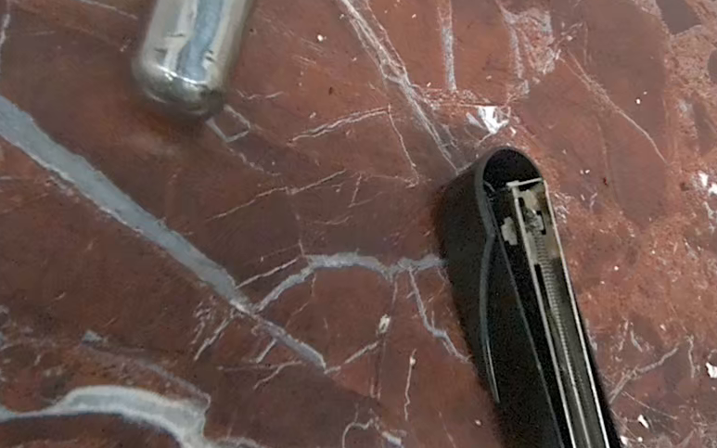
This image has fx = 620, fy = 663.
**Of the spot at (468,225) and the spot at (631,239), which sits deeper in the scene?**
spot at (631,239)

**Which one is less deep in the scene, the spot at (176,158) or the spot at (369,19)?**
spot at (176,158)

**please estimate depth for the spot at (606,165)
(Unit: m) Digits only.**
0.235

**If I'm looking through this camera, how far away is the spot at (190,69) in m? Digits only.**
0.149

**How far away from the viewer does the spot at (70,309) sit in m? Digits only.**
0.152

